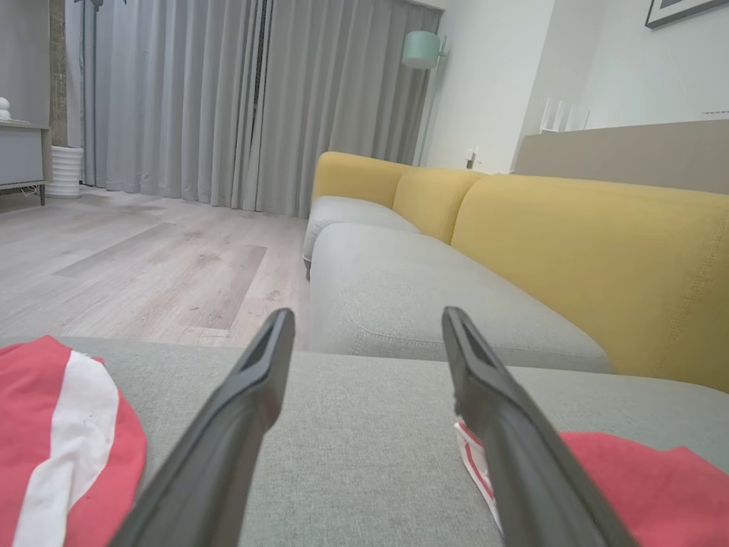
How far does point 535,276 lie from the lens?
1070 mm

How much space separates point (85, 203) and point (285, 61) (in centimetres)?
201.4

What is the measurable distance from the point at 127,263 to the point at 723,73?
2.378 metres

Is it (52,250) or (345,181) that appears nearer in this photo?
(52,250)

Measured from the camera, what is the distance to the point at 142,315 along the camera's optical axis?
1211mm

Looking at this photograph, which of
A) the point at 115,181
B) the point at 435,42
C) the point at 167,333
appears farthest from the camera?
the point at 115,181

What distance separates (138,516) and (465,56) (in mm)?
3212

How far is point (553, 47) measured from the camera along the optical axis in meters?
1.774

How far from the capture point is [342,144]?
140.86 inches

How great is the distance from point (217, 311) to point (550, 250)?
1119 millimetres

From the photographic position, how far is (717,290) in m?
0.638

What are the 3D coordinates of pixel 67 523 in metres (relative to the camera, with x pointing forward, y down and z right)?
(0.174, 0.127, -0.151)

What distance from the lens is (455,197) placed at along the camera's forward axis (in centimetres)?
174.5

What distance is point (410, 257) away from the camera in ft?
3.412

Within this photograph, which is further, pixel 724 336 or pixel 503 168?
pixel 503 168

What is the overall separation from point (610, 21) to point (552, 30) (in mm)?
261

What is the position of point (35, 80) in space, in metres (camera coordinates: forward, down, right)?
(2.564, -1.375, -2.332)

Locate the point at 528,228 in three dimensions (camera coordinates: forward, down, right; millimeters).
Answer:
(1151, -140, 510)

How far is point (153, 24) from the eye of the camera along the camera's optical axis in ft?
10.093

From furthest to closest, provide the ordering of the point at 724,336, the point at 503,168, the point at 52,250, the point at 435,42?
the point at 435,42
the point at 503,168
the point at 52,250
the point at 724,336

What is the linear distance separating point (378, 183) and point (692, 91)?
1862mm

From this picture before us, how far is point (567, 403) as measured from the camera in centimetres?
40.0

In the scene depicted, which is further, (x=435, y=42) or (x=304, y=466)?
(x=435, y=42)
